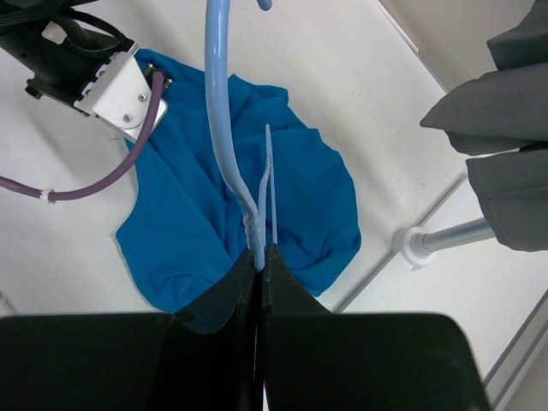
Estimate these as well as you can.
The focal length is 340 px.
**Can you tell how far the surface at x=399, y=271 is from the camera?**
46.8 cm

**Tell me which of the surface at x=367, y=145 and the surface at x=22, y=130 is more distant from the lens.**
the surface at x=367, y=145

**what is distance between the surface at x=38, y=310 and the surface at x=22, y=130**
20.6 cm

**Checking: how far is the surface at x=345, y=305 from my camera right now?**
44.1 cm

